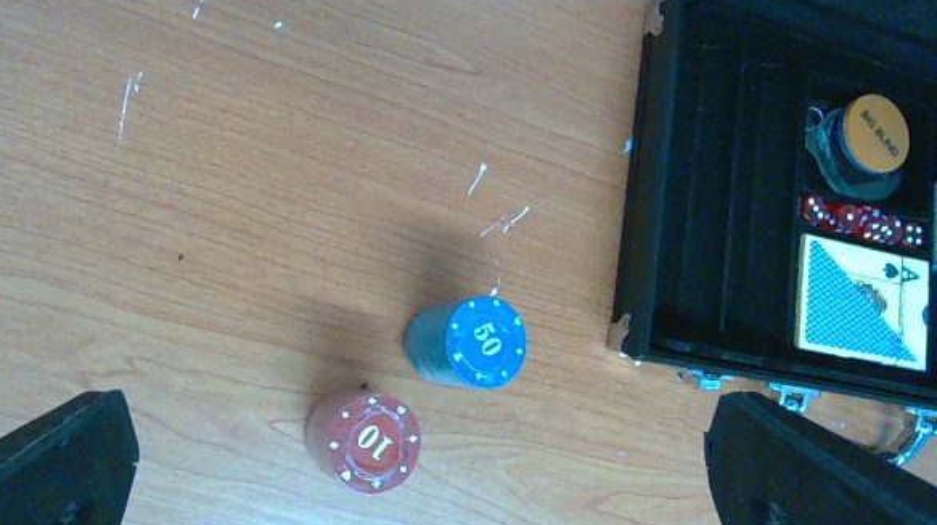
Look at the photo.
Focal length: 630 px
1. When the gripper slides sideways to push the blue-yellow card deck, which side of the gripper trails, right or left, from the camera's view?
Left.
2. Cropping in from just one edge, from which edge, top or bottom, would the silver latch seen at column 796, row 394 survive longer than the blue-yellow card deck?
Top.
